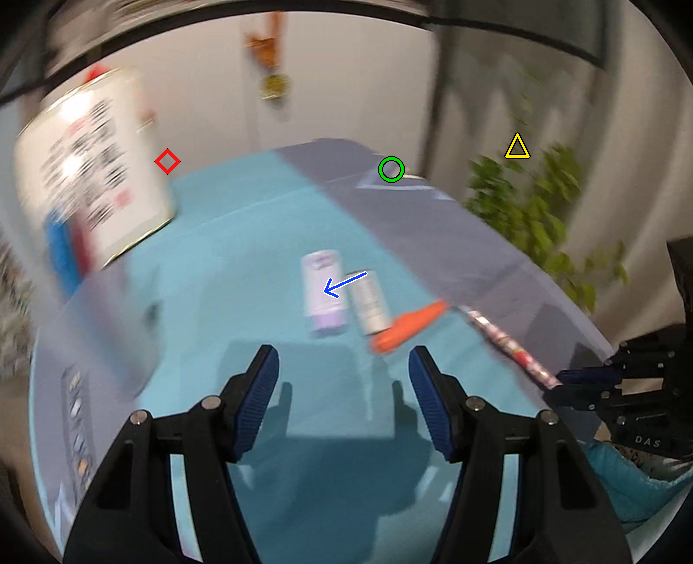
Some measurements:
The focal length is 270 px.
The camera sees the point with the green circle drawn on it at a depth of 15.0 in.
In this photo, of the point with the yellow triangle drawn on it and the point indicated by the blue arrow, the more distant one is the point with the yellow triangle drawn on it.
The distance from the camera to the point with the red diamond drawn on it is 18.1 in.
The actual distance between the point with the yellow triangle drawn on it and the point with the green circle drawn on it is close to 18.1 in.
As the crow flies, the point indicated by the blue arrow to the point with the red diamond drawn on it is 22.0 in.
